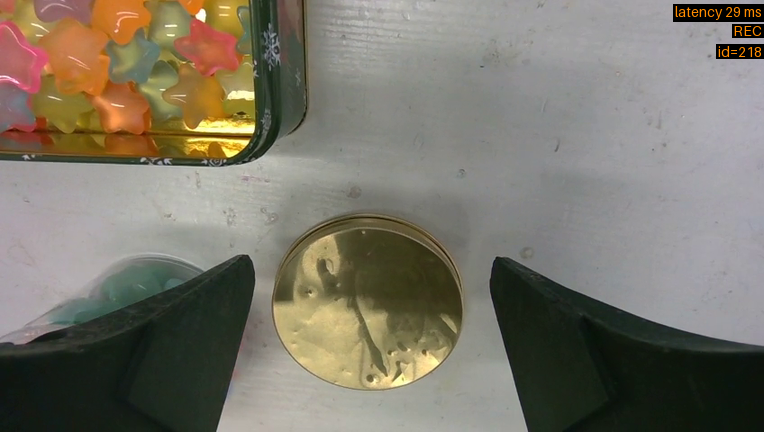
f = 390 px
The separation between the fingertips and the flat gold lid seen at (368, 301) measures 0.023 m.
